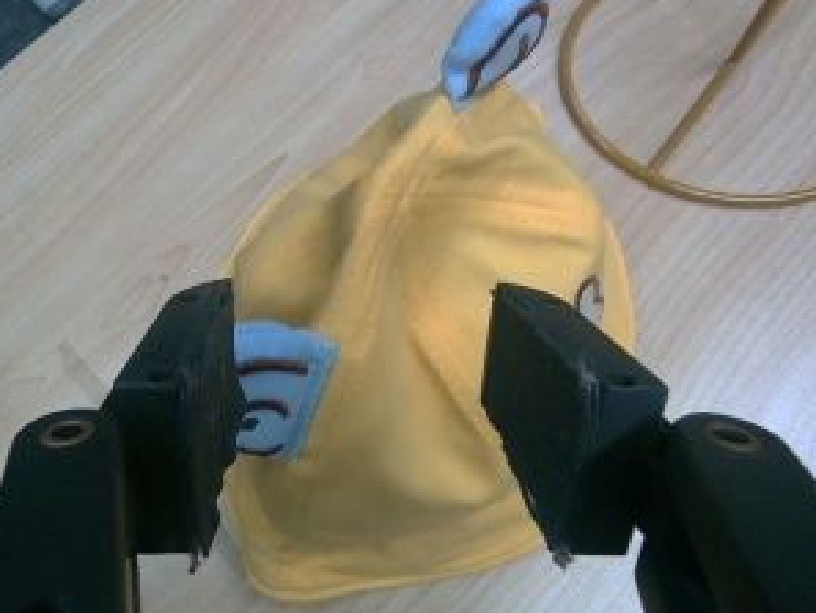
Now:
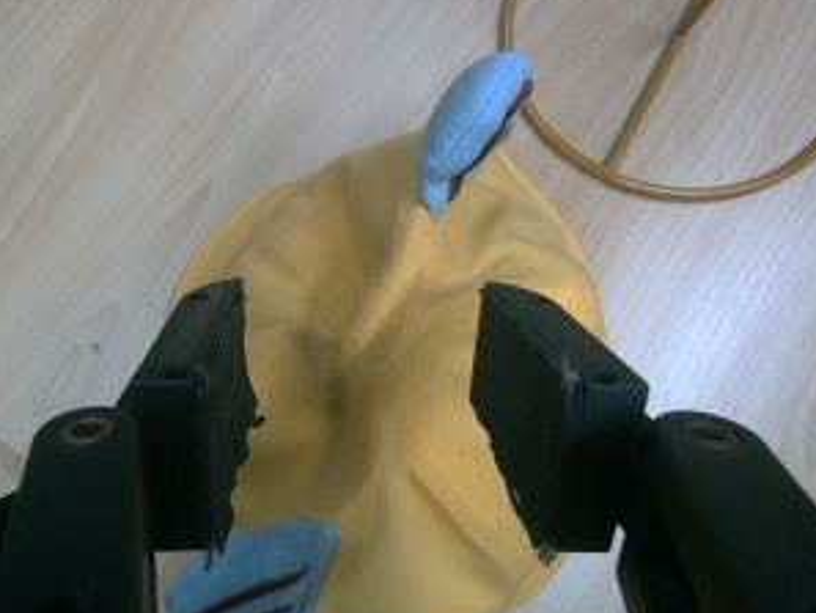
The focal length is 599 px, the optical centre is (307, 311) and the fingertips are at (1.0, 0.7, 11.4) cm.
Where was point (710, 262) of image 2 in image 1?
[747, 263]
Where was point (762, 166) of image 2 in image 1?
[809, 181]
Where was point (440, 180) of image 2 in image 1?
[461, 69]
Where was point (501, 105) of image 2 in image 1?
[514, 2]
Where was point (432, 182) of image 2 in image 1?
[454, 71]
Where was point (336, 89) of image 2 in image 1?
[407, 88]
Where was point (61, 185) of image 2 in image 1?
[161, 146]
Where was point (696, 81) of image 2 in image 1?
[746, 103]
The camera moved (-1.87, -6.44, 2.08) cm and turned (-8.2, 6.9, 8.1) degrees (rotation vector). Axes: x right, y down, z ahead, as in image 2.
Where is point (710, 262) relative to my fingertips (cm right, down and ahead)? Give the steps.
Same point in image 1: (747, 263)
Lens distortion: small
Without the rotation = (747, 263) rotated by (8.2, -6.9, -8.1) degrees = (639, 128)
Shift in y = 128 − 262 = -134 px
Pixels from centre = 128 − 311 = -183 px
Depth = (focal length × move down − pixels from centre × move ahead) ÷ shift = (599 × (-6.44) − (-183) × 2.08) ÷ (-134) = (-3857.56 − (-380.64)) ÷ (-134) = -3476.92 ÷ (-134) = 25.9 cm
Right of the camera ≈ 17.6 cm
Down from the camera ≈ -2.1 cm
Offset = (right, down, depth) − fingertips = (17.6, -2.1, 25.9) − (1.0, 0.7, 11.4) = (16.6, -2.8, 14.5) cm
Would closing now pinch that exact spot? no
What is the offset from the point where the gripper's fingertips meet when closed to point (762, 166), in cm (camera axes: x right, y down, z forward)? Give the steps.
Same point in image 1: (809, 181)
Lens distortion: small
Without the rotation = (809, 181) rotated by (8.2, -6.9, -8.1) degrees = (690, 40)
Shift in y = 40 − 166 = -126 px
Pixels from centre = 40 − 311 = -271 px
Depth = (focal length × move down − pixels from centre × move ahead) ÷ shift = (599 × (-6.44) − (-271) × 2.08) ÷ (-126) = (-3857.56 − (-563.68)) ÷ (-126) = -3293.88 ÷ (-126) = 26.1 cm
Right of the camera ≈ 20.0 cm
Down from the camera ≈ -6.4 cm
Offset = (right, down, depth) − fingertips = (20.0, -6.4, 26.1) − (1.0, 0.7, 11.4) = (19.0, -7.1, 14.7) cm
Would closing now pinch that exact spot? no
